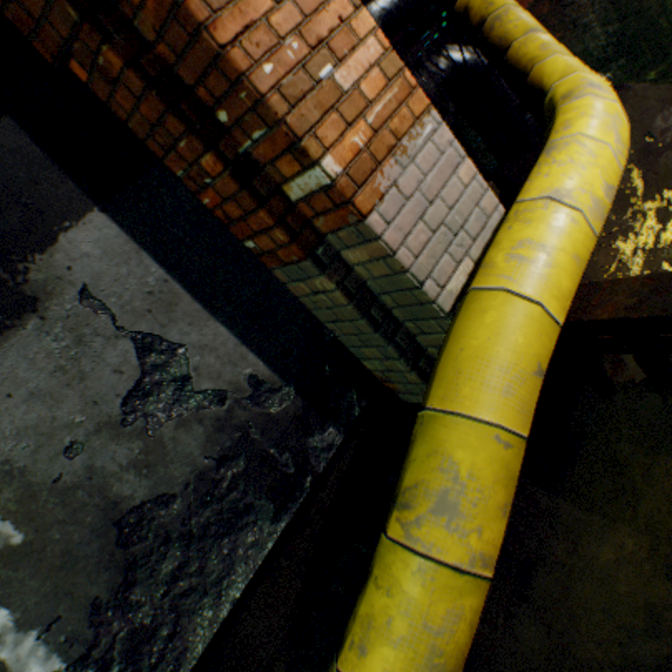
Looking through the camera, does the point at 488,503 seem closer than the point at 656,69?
Yes

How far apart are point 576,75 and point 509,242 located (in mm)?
1650

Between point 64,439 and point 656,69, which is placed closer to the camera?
point 64,439

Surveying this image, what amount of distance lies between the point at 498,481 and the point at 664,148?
2.91m

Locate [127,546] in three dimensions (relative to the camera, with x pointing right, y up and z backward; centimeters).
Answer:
(-84, -85, -224)

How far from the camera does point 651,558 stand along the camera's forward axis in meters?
1.91

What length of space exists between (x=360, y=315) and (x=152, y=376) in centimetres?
92

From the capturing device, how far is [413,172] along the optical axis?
2193 mm

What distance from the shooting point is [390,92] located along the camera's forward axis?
2.14 metres

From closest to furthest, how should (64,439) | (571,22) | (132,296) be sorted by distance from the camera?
(64,439) → (132,296) → (571,22)

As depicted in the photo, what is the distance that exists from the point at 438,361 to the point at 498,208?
0.88m

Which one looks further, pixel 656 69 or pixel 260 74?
pixel 656 69

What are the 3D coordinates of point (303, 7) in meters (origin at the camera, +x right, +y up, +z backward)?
(-0.11, 1.21, -1.94)

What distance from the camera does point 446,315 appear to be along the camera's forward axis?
227 cm

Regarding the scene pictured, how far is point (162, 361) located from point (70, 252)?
56 centimetres

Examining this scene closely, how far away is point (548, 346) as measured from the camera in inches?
77.5

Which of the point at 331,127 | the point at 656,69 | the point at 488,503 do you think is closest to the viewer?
the point at 488,503

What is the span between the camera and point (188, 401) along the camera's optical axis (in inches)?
93.8

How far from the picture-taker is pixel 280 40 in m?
1.89

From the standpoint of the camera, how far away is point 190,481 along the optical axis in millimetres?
2379

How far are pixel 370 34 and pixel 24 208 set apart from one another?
1489 millimetres

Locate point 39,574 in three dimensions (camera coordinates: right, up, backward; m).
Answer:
(-1.10, -0.89, -2.08)

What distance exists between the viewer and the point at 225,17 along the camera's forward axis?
5.85ft
